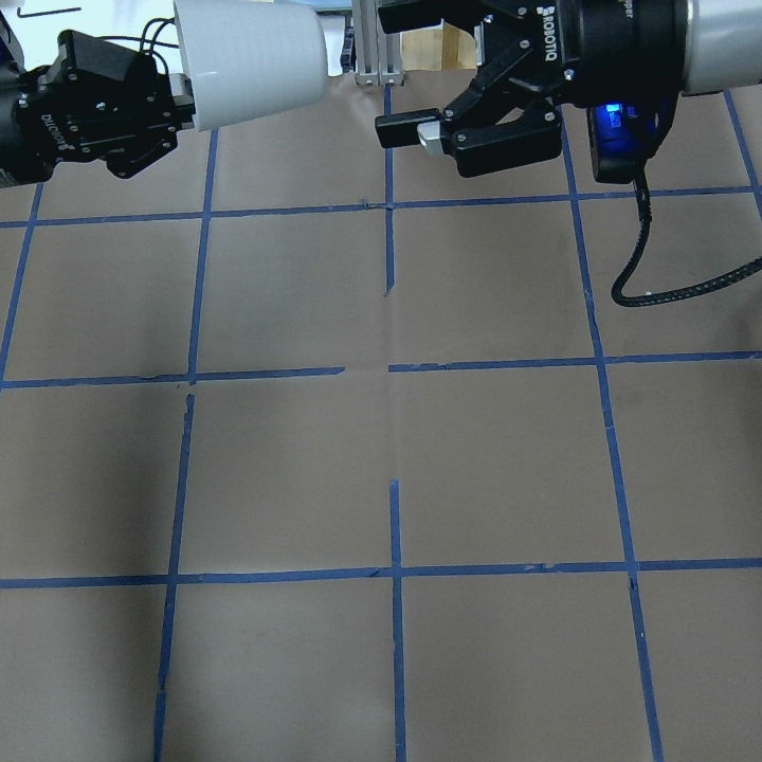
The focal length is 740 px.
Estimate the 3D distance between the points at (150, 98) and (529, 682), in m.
0.624
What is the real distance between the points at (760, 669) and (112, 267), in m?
0.873
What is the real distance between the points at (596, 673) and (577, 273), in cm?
46.5
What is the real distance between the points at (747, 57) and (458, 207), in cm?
59.4
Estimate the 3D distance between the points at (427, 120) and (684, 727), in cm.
62.6
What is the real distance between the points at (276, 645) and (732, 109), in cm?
91.3
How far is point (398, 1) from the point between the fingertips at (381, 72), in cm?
4.7
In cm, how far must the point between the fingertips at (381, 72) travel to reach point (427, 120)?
5.8
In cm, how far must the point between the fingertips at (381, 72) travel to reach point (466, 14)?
6.2
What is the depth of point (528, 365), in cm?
87.5
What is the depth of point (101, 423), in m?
0.874
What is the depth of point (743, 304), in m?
0.898
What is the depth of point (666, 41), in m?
0.392
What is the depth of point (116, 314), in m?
0.938
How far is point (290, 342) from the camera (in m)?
0.905
